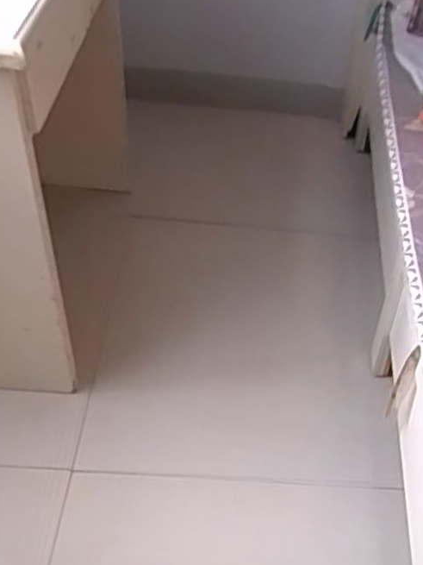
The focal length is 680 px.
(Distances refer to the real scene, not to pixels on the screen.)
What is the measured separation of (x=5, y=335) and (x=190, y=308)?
2.168 feet

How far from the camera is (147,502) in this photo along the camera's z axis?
4.333ft

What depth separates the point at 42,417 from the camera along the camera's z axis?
148.8 cm

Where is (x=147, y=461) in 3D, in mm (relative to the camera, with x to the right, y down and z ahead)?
(-133, 370, 1402)

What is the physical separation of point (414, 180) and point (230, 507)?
793 millimetres

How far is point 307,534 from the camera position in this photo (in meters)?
1.27

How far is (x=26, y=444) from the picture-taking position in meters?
1.42

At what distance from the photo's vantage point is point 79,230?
2.00 m

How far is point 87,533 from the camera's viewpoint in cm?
128.5

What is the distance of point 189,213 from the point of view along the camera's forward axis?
6.689ft

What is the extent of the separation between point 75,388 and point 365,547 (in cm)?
71.3

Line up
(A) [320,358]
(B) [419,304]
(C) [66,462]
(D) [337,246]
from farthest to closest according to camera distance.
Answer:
(D) [337,246] > (A) [320,358] > (C) [66,462] > (B) [419,304]

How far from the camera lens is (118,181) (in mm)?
2023

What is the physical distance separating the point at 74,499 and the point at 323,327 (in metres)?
0.82

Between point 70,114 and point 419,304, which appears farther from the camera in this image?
point 70,114

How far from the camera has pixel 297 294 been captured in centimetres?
193.6

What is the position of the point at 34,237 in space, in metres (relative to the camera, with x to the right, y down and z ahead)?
(-0.295, -0.068, 1.232)

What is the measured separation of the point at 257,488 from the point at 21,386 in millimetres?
568

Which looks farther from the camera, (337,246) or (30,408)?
(337,246)

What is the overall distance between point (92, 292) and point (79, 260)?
0.304 ft

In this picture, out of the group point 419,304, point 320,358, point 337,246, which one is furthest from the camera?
point 337,246

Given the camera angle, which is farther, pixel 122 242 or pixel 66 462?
pixel 122 242

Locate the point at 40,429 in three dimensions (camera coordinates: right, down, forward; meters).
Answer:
(-0.358, 0.310, 1.453)
